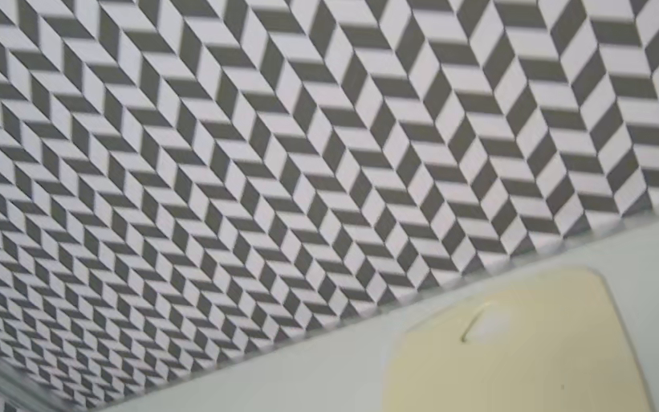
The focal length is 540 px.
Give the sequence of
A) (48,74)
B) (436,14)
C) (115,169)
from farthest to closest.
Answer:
1. (115,169)
2. (48,74)
3. (436,14)

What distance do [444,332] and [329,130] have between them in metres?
0.179

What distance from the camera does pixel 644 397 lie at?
31.2cm

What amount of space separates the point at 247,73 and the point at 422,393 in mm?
261

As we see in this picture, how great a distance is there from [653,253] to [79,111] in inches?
17.96

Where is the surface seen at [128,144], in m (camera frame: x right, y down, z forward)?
(-0.168, -0.046, 0.464)

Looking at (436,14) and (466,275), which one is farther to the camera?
(466,275)

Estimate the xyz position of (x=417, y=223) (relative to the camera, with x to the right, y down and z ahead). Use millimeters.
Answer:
(77, 16, 464)

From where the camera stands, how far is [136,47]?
40.6cm

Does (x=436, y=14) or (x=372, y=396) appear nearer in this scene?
(x=436, y=14)

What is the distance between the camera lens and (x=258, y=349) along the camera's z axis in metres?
0.587

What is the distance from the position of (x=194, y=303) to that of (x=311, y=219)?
0.190 meters

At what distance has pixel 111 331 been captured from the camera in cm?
65.2

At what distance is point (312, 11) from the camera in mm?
369

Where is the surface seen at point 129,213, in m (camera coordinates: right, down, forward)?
(-0.189, 0.008, 0.517)

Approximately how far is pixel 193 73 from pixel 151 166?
10.3 centimetres

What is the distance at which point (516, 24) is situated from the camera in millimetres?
354

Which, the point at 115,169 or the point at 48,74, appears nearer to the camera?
the point at 48,74

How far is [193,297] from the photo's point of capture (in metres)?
0.579

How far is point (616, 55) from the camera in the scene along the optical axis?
13.90 inches

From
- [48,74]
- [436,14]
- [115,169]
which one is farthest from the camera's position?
[115,169]

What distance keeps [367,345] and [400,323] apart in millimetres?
36

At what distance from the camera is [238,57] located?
1.309 ft
